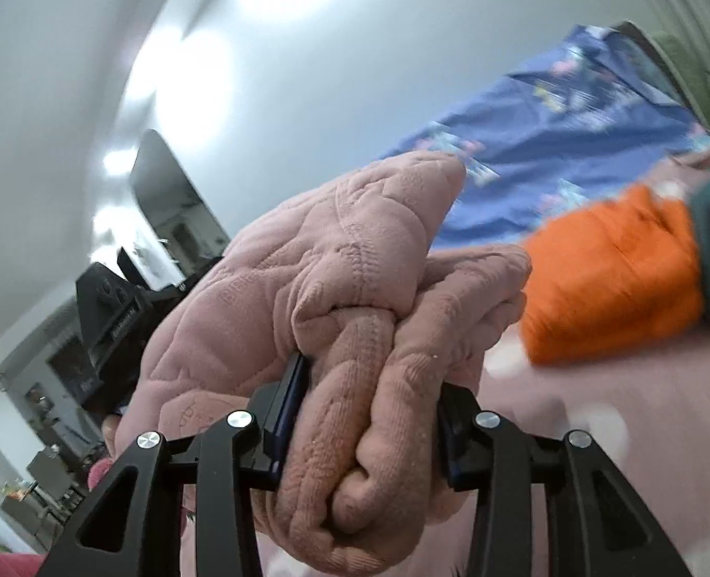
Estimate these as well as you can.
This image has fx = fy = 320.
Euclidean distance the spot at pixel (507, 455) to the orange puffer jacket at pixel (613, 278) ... 0.290 meters
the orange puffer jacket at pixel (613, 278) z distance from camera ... 0.244 meters
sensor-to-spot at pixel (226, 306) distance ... 0.121 meters
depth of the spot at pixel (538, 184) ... 0.850 meters
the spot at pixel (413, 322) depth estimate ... 0.101 meters
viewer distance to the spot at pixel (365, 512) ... 0.074 meters
